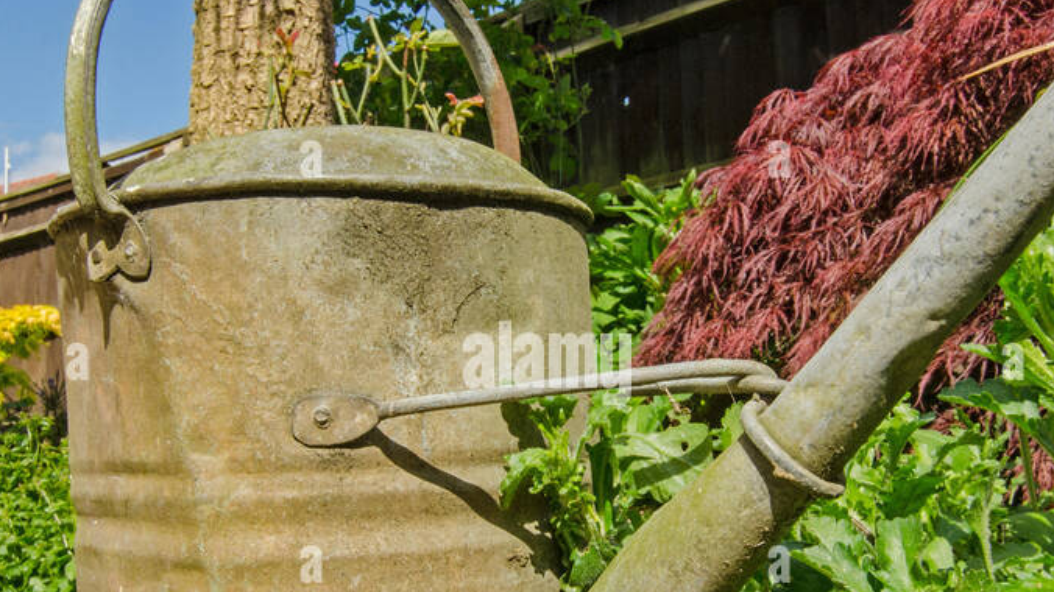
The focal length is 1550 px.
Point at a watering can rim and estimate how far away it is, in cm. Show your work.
Location: (342, 172)
Edge pixels: (58, 212), (593, 212)
Span in pixels = 593 - 58 = 535 px
True span ≈ 22.5 cm
Distance from the camera = focal length · true span / span in pixels = 1550 · 22.5 / 535 = 65.2 cm
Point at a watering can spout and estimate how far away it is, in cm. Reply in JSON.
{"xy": [836, 399], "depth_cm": 56.5}
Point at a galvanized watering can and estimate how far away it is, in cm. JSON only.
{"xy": [376, 474], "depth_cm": 63.9}
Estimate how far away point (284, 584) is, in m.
0.632
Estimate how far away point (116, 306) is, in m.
0.658
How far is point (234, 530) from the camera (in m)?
0.635
